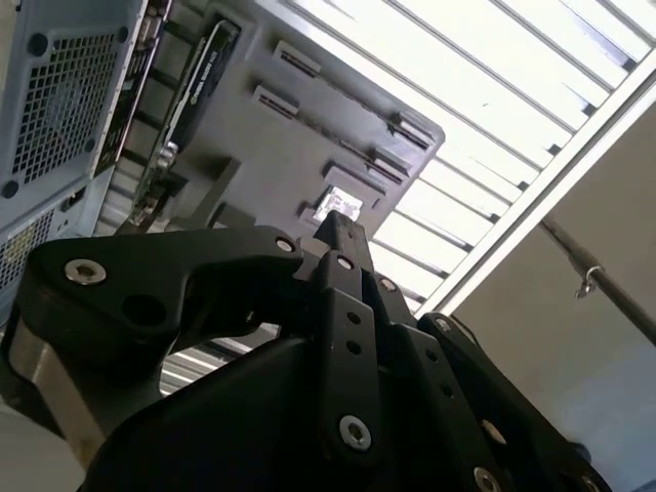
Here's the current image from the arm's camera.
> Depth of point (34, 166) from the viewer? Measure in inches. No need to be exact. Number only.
9
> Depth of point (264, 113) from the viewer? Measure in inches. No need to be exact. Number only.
13
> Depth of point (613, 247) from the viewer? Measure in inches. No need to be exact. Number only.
37
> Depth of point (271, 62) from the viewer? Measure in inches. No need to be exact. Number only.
12
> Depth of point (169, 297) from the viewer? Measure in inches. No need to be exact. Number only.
3
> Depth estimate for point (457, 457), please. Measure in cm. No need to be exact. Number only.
6
